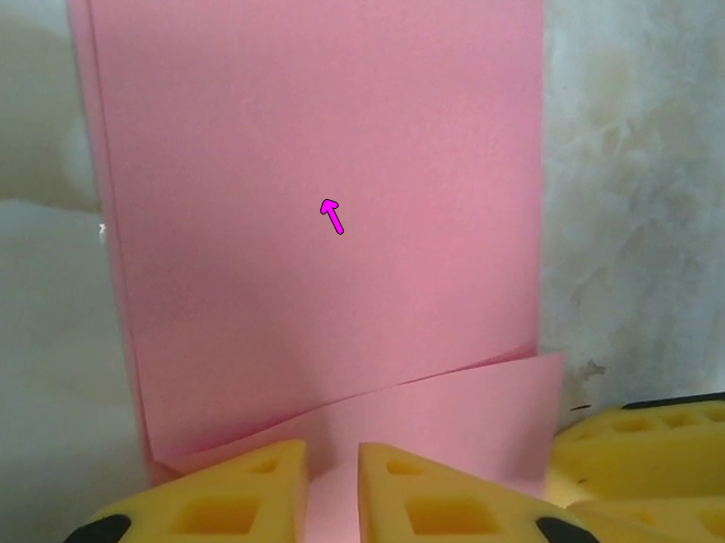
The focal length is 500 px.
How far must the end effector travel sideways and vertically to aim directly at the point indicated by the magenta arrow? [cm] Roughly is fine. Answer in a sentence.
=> Slide 0 centimeters left and 4 centimeters up.
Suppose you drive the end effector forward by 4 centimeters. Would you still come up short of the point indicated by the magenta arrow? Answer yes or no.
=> No.
